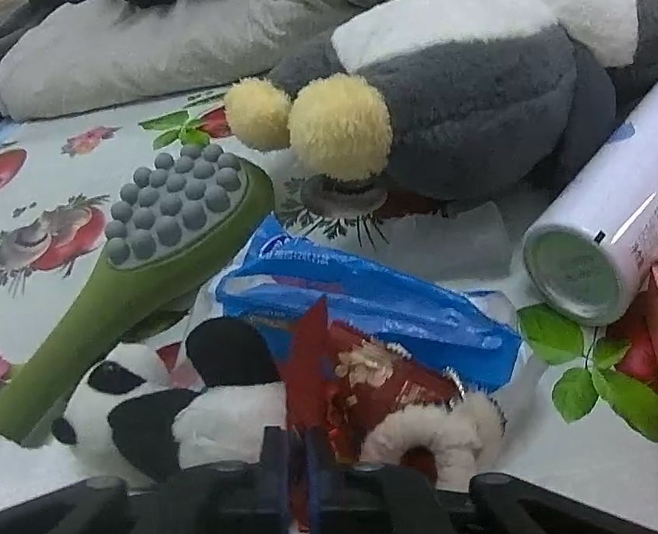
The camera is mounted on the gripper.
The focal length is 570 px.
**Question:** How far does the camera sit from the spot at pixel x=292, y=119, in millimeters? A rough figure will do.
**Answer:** The depth at the spot at pixel x=292, y=119 is 268 mm.

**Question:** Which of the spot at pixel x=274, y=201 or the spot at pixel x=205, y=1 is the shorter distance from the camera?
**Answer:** Of the spot at pixel x=274, y=201 and the spot at pixel x=205, y=1, the one in front from the camera's view is the spot at pixel x=274, y=201.

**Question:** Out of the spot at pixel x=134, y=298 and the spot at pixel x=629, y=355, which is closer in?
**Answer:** Between the spot at pixel x=134, y=298 and the spot at pixel x=629, y=355, the one more in the foreground is the spot at pixel x=629, y=355.

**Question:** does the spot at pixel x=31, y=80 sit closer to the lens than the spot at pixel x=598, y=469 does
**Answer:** No

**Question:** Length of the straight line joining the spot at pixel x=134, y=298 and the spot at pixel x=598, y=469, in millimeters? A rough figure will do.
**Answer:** The distance from the spot at pixel x=134, y=298 to the spot at pixel x=598, y=469 is 251 mm.

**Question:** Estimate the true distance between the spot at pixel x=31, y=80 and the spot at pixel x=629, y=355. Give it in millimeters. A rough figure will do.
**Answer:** The spot at pixel x=31, y=80 and the spot at pixel x=629, y=355 sit about 629 mm from each other.

